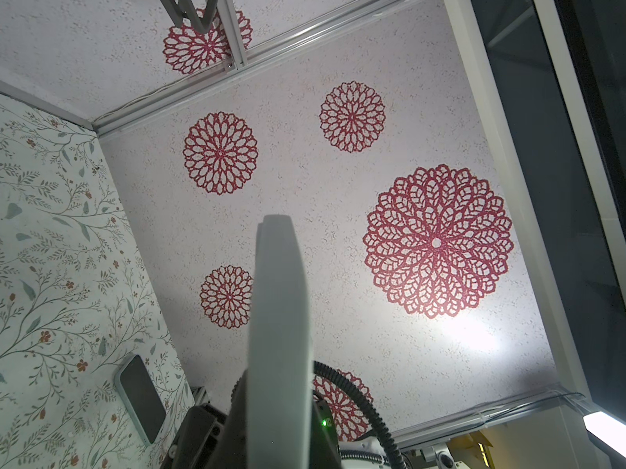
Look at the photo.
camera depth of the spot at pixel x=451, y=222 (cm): 76
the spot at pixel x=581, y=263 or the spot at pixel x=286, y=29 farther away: spot at pixel x=581, y=263
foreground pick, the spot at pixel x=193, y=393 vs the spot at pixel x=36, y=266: spot at pixel x=36, y=266
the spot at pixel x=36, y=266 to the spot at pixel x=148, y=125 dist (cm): 46
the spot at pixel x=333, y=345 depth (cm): 76
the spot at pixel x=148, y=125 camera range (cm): 66
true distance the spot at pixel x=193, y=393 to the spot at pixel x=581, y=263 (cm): 285
